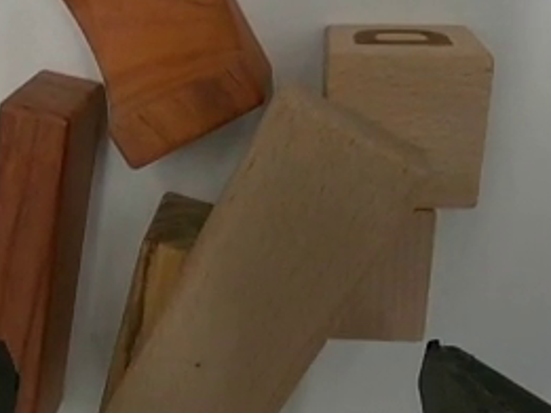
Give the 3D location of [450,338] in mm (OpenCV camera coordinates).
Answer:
(43, 33, 203)

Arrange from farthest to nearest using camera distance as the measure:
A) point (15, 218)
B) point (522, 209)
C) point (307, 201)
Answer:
point (522, 209) → point (15, 218) → point (307, 201)

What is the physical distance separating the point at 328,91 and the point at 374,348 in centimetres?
7.8

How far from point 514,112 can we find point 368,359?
7.0 centimetres

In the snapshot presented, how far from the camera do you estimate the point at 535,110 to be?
18.2 centimetres

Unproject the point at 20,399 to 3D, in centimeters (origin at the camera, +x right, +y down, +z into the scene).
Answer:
(-5.7, 4.3, 18.1)

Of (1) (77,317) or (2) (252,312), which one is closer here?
(2) (252,312)

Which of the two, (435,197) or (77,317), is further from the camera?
(77,317)

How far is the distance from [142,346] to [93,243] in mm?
46

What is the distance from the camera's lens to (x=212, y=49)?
160 mm

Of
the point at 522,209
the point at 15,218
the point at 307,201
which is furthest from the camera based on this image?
the point at 522,209

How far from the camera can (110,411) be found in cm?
16.3

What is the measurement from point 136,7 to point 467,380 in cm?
9.8

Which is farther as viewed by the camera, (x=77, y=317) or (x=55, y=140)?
(x=77, y=317)

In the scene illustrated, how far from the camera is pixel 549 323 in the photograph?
0.20m

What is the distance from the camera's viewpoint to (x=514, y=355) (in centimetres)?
20.4

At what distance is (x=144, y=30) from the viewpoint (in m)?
0.17

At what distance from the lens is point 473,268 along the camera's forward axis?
196 mm

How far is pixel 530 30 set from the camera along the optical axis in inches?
6.92

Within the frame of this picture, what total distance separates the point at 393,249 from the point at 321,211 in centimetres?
2.2

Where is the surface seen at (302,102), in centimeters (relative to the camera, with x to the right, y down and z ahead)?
(0.5, -1.7, 14.2)

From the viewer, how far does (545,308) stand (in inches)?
7.84

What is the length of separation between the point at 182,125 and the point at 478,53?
5.5 centimetres
